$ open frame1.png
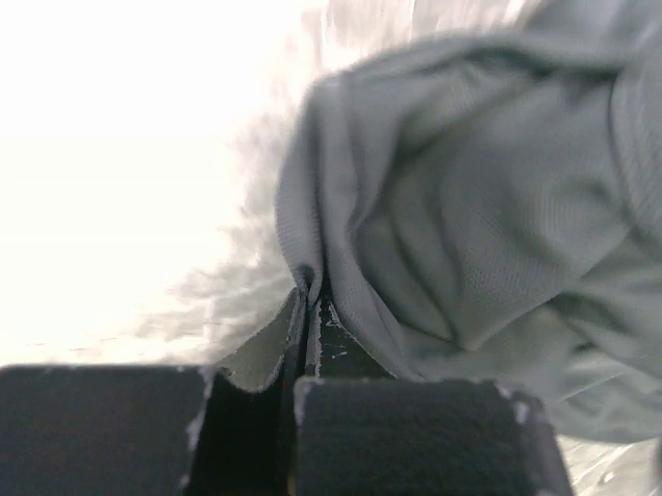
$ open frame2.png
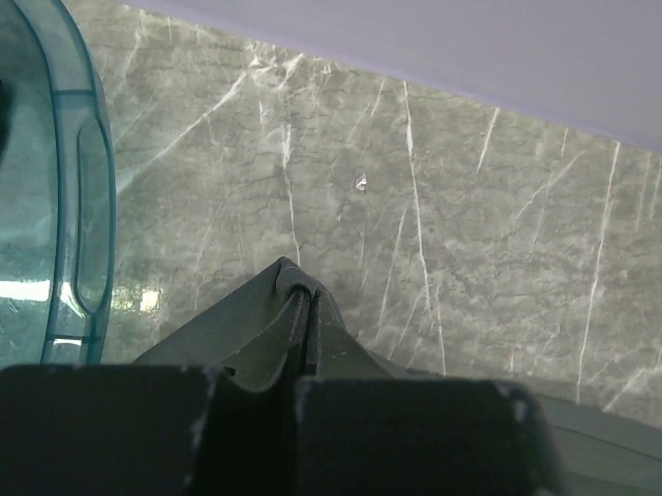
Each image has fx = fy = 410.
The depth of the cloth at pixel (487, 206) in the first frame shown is 16.9 cm.
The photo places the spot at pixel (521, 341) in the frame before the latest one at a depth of 18.9 cm.
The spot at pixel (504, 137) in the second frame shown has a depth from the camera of 35.0 cm.
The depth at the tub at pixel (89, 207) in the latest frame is 17.0 cm.
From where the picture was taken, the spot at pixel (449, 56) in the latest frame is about 29.3 cm away.
